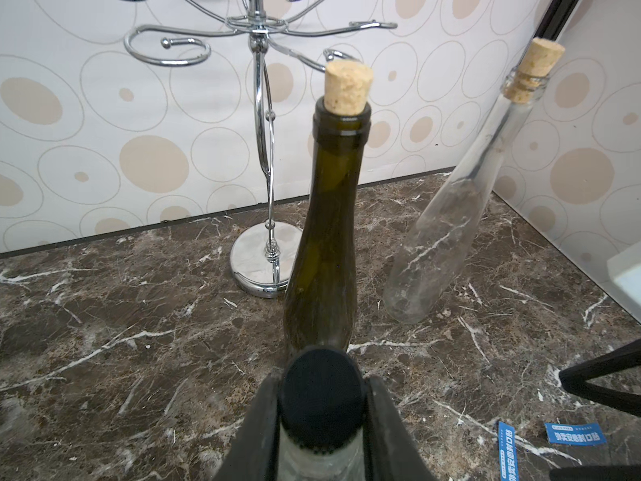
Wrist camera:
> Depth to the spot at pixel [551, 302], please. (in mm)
Around 463 millimetres
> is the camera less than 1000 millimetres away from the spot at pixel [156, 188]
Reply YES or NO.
YES
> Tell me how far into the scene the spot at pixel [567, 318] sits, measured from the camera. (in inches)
Around 17.5 inches
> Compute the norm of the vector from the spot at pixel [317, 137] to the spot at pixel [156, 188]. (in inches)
Around 18.7 inches
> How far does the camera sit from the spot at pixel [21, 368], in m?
Around 0.342 metres
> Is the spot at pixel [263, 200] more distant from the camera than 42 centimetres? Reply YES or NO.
YES
